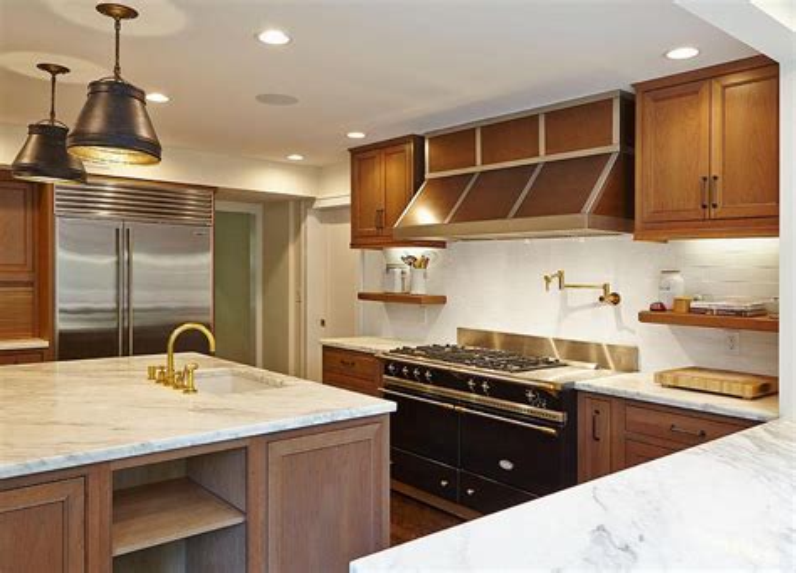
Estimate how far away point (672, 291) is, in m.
3.549
